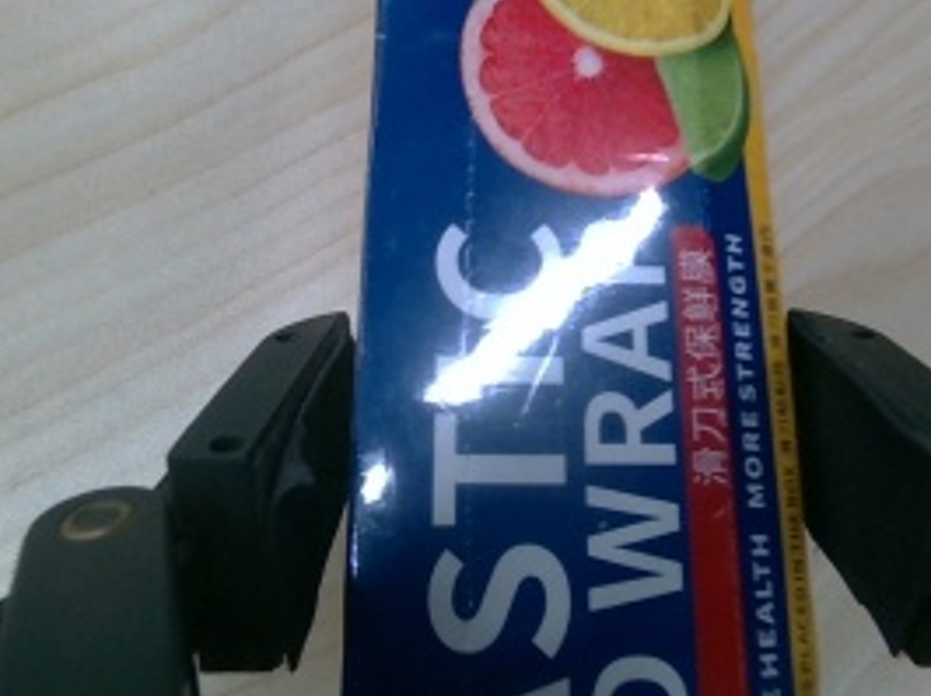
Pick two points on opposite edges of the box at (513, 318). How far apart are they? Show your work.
Real size ~ 4.4 cm
Endpoints: (362, 318), (782, 318)
Apparent size = 782 - 362 = 420 px
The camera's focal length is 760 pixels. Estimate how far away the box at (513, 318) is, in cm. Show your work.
Distance = focal length * real size / apparent size = 760 * 4.4 / 420 = 8.0 cm
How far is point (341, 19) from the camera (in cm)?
14.7
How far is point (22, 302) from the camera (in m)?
0.12
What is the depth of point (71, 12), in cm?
13.8
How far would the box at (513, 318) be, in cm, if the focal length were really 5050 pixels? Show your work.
Distance = focal length * real size / apparent size = 5050 * 4.4 / 420 = 52.9 cm
